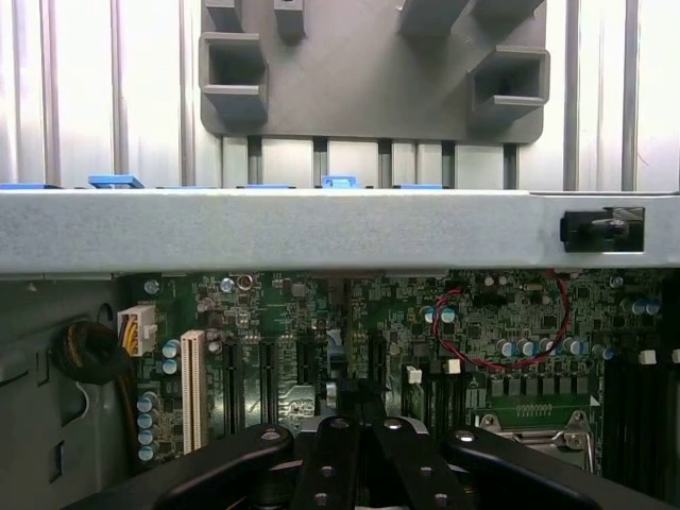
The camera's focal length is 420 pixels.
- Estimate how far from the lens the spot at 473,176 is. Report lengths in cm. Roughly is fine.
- Maybe 26 cm.
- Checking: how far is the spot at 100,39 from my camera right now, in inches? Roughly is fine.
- Roughly 10 in.
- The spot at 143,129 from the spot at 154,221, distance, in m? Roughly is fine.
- That's roughly 0.19 m.
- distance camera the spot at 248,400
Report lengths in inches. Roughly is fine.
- It's 9 in away.
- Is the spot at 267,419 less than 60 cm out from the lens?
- Yep
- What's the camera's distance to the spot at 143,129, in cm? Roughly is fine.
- Around 25 cm.
